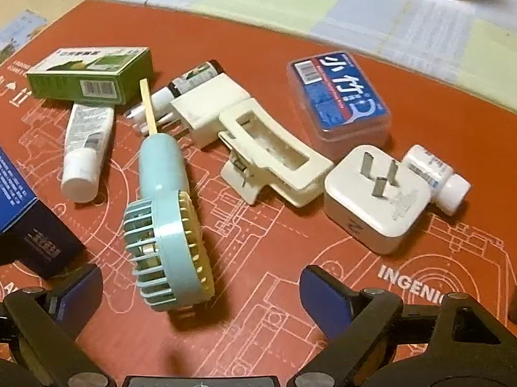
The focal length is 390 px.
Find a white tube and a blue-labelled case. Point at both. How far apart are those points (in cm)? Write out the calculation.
White tube: pixel (86, 152), depth ≈ 27.9 cm
Blue-labelled case: pixel (339, 103), depth ≈ 24.8 cm
Offset across the image ≈ 18.2 cm
Depth offset = 27.9 − 24.8 = 3.1 cm
Distance = √(offset across the image² + depth offset²) = √(18.2² + 3.1²) = 18.5 cm
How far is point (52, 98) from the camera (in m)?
0.37
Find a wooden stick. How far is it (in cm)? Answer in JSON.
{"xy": [148, 106], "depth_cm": 29.9}
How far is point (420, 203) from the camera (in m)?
0.20
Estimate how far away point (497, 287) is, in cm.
17.7
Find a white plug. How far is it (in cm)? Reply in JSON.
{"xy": [378, 198], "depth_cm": 20.4}
